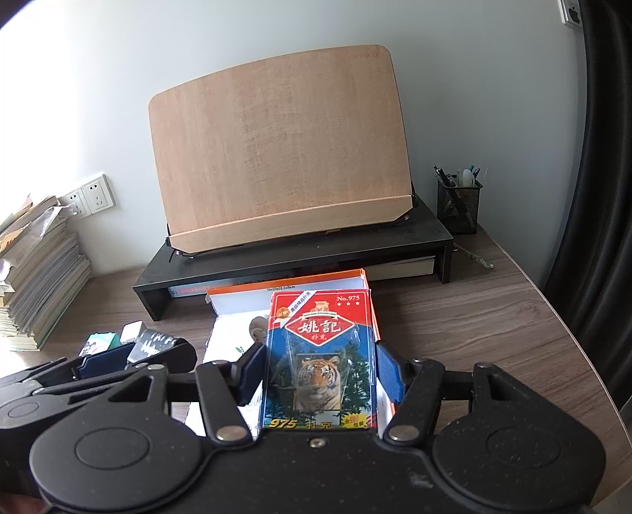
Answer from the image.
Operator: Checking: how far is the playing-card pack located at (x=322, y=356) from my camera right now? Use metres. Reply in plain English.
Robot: The playing-card pack located at (x=322, y=356) sits about 0.133 m away.
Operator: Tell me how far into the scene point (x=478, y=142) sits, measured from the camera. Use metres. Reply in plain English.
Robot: That's 0.487 m.
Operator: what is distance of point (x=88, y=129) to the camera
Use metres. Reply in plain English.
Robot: Close to 0.444 m.
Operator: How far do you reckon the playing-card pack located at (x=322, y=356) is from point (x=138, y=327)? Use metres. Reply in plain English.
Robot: I'd say 0.394 m.
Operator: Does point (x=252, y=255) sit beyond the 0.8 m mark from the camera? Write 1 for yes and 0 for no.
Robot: 0
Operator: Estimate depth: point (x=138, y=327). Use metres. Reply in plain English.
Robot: 0.399 m from the camera.
